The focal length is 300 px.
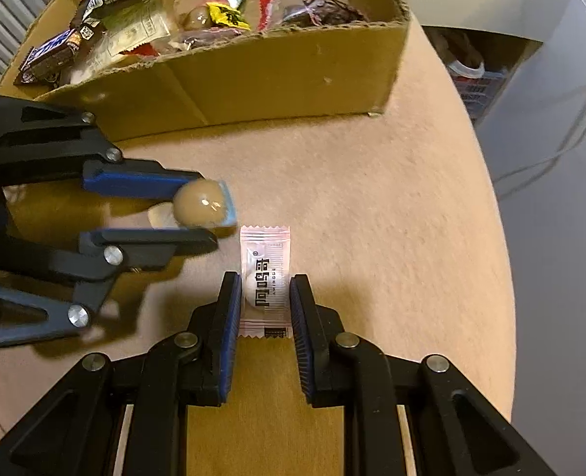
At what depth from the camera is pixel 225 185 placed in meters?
0.141

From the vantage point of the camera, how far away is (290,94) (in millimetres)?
128

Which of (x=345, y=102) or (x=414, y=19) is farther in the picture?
(x=414, y=19)

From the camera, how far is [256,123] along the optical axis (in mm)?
153

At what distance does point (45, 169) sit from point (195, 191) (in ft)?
0.236

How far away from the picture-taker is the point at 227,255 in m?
0.139

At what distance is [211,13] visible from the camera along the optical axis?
0.506 feet

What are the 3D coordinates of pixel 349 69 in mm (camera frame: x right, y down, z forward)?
(26, -71, 112)

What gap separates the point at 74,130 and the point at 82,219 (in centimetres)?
6.2

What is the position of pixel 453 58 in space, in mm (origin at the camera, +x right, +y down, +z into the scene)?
(307, -316, 426)

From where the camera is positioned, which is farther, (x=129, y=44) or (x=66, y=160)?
(x=129, y=44)

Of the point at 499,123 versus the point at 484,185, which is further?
the point at 499,123

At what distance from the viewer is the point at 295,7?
11.7 cm

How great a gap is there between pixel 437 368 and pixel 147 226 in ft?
0.471

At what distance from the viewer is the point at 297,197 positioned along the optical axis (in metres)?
0.142

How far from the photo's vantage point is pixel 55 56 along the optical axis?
0.119 meters

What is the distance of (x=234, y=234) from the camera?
0.141 meters

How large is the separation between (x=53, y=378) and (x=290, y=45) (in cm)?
22.4

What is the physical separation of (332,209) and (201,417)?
0.119 meters

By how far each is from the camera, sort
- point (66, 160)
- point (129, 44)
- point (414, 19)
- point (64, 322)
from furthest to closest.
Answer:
point (414, 19) > point (129, 44) > point (66, 160) > point (64, 322)

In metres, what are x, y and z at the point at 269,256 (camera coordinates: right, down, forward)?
(-0.010, 0.008, 0.126)

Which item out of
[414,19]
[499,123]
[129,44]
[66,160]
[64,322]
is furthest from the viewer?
[499,123]

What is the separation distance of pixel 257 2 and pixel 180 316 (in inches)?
8.50
